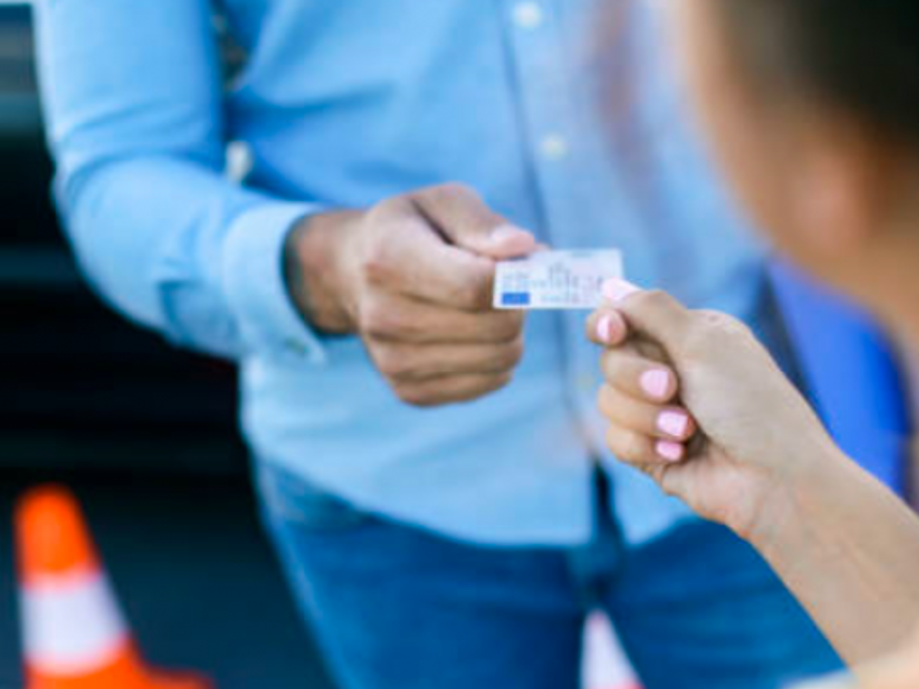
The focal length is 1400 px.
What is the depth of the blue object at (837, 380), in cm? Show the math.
Edge pixels: (773, 265), (908, 501)
True span ≈ 24.5 cm
Apparent span = √((908 - 773)² + (501 - 265)²) = 272 px
Depth = focal length × true span / apparent span = 1400 × 24.5 / 272 = 126.1 cm
